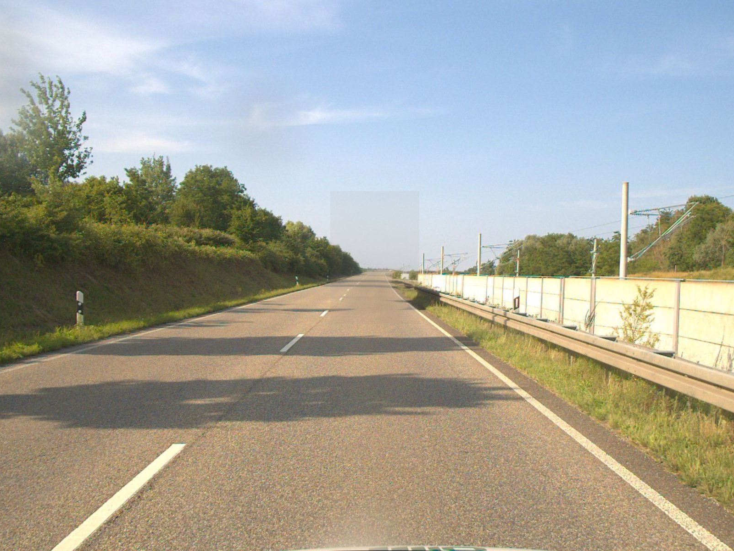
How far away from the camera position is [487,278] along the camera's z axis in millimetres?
74798

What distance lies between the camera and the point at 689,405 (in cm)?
783

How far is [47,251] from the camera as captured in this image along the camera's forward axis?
967 inches

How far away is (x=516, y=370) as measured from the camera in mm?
11932

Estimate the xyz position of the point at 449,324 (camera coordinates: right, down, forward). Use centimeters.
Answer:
(251, 141, 2236)

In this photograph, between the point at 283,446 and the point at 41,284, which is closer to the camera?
the point at 283,446

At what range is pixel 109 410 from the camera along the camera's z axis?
8154 millimetres

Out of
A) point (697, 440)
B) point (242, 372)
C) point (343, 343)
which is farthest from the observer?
point (343, 343)

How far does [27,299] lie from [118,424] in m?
15.0

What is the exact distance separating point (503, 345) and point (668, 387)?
237 inches

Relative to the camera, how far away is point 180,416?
25.9ft

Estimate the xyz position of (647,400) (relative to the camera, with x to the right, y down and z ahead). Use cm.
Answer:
(320, 136, 839)

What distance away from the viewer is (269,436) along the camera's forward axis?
7.00 m

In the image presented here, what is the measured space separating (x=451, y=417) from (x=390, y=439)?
1.28 m

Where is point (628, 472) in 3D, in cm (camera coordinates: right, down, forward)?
(205, 147, 577)

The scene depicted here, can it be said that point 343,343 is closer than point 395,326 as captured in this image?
Yes

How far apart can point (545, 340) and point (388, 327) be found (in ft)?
24.7

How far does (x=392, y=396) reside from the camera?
9.35m

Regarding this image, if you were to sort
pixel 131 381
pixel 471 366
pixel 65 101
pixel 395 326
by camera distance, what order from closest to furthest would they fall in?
pixel 131 381, pixel 471 366, pixel 395 326, pixel 65 101

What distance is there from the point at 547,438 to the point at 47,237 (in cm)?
2158

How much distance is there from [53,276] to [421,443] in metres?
20.7

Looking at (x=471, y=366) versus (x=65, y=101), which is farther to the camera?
(x=65, y=101)

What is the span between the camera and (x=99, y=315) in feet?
78.3
